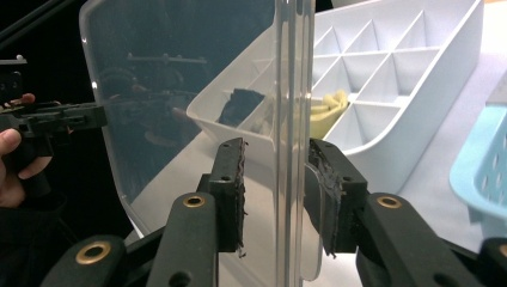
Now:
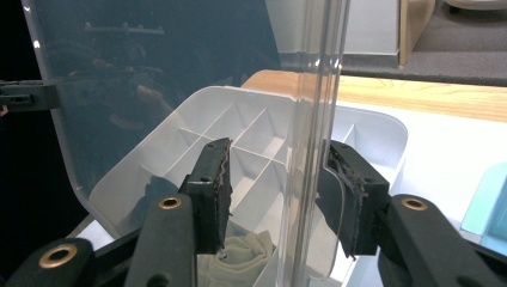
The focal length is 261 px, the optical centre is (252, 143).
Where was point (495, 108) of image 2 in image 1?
out of view
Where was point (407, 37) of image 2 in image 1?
out of view
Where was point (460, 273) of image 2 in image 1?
on the gripper
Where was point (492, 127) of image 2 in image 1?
out of view
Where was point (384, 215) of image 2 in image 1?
on the gripper
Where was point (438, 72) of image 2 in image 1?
out of view
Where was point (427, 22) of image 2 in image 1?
out of view
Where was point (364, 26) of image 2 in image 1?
out of view
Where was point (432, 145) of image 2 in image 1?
out of view
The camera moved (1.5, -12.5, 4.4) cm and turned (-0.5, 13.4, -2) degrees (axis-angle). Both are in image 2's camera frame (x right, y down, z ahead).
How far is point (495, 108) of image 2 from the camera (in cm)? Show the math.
Match in image 1: out of view, so can't triangulate
Estimated depth ≈ 31.9 cm
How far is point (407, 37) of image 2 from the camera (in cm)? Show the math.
Match in image 1: out of view, so can't triangulate
Estimated depth ≈ 126.1 cm
